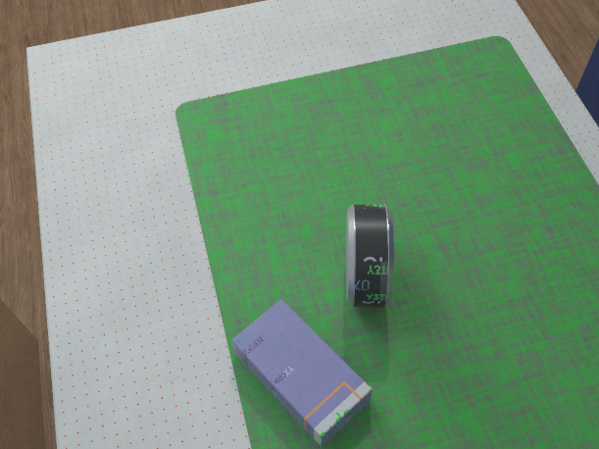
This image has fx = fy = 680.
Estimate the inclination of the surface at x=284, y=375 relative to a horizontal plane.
~0 degrees
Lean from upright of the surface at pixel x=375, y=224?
~86 degrees
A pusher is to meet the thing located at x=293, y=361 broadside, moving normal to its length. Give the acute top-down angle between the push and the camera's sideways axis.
~39 degrees
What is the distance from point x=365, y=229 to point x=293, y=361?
~11.7 centimeters
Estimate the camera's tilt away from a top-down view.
~33 degrees
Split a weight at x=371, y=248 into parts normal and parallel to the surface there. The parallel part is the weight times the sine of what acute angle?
~23 degrees
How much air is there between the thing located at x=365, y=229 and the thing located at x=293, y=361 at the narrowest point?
~3.7 centimeters
